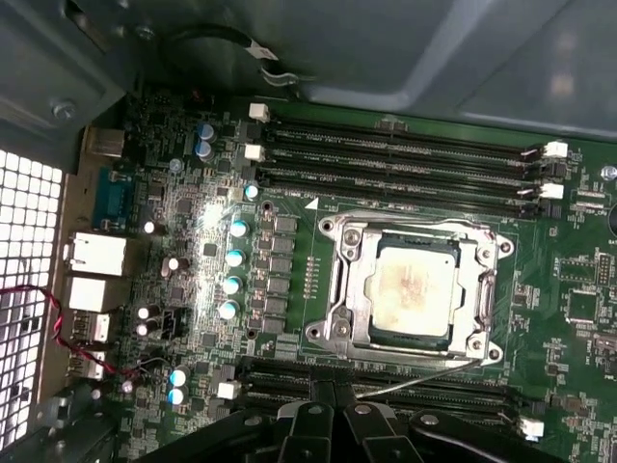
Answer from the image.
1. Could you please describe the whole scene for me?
The photo looks down on a green circuit board inside a metal case, with a square silvery processor in a metal frame and long dark slots above and below it. Small components and metal ports are on the left, beside a white grid and a twisted red and black wire. A dark gripper reaches in from the bottom edge.
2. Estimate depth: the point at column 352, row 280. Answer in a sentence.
The point at column 352, row 280 has a depth from the camera of 192 mm.
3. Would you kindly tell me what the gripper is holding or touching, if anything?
The gripper's tips are at a thin silvery lever by the lower slots, but it isn't clear whether they are gripping it.
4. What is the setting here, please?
Inside an open computer case.
